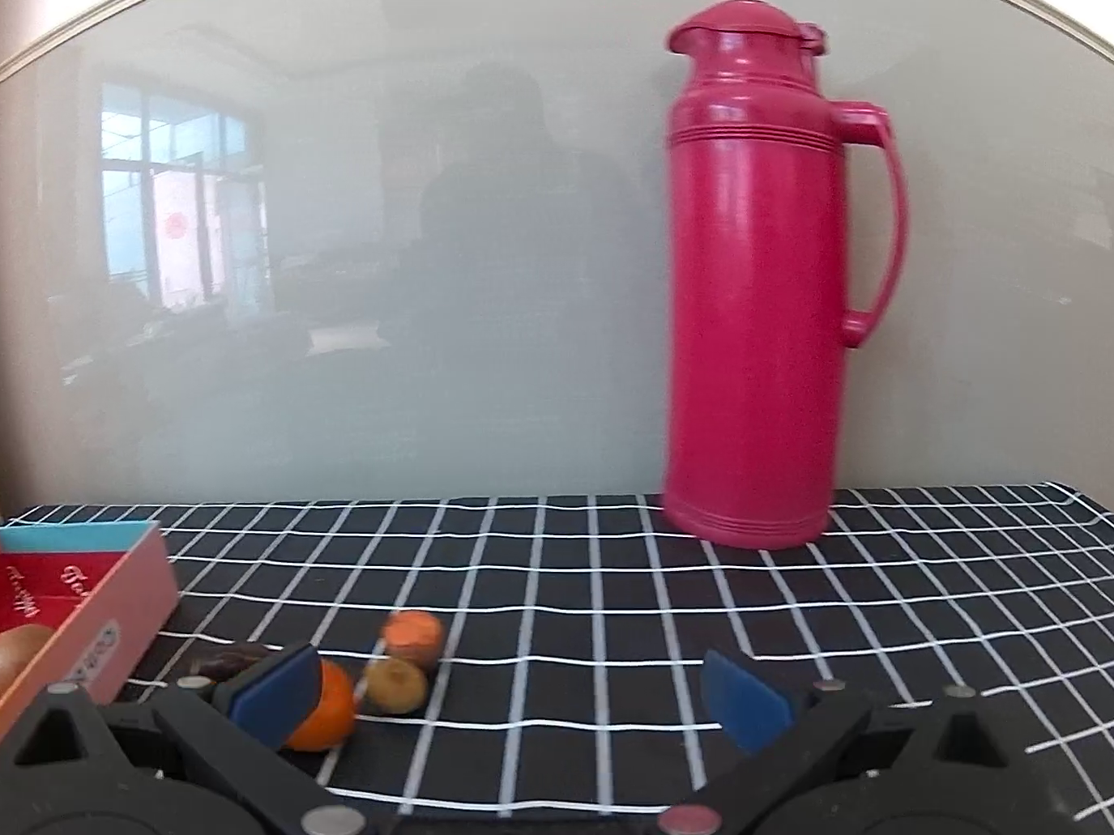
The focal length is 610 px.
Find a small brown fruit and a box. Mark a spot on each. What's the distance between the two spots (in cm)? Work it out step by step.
Small brown fruit: at (399, 686), depth ≈ 25.7 cm
Box: at (123, 597), depth ≈ 28.2 cm
Difference across the image ≈ 16.8 cm
Depth difference = 28.2 - 25.7 = 2.5 cm
Straight-line distance = √(difference across the image² + depth difference²) = √(16.8² + 2.5²) = 17.0 cm
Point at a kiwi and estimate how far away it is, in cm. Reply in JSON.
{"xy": [14, 653], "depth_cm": 22.2}
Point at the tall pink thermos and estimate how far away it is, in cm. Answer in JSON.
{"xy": [763, 281], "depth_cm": 33.6}
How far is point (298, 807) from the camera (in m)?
0.057
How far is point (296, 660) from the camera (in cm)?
11.2
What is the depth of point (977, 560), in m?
0.345
